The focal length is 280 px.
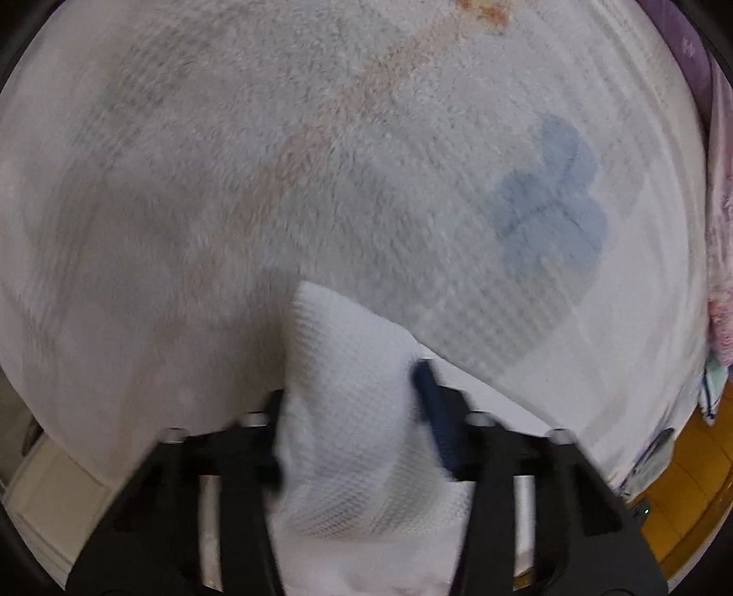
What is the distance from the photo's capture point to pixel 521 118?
0.111 m

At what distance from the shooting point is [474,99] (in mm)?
108

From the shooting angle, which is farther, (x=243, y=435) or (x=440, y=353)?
(x=440, y=353)

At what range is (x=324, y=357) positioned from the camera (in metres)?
0.100

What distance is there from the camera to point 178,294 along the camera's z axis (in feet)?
0.432

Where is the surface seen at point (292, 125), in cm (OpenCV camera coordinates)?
(-3.6, -8.2, 11.5)

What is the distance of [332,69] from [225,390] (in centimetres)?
18.5

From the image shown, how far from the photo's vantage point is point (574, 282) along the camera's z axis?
14.9 centimetres

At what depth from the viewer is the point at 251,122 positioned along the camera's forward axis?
0.111 metres

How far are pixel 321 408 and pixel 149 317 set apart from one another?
0.406 ft

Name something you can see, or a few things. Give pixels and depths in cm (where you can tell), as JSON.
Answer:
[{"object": "fleece blanket", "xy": [321, 161], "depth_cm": 12.2}, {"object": "white waffle-knit garment", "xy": [353, 413], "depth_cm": 9.7}, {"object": "pink-purple quilt", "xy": [719, 229]}, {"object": "blue flower", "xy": [550, 206], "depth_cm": 12.8}]

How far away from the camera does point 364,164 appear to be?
0.119m

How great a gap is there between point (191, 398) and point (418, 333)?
14.7 centimetres

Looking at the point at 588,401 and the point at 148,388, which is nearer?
the point at 148,388

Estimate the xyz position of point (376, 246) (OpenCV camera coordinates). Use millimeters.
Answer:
(4, -22, 126)

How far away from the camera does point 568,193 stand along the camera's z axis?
128 millimetres

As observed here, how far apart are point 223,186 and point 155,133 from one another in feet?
0.195
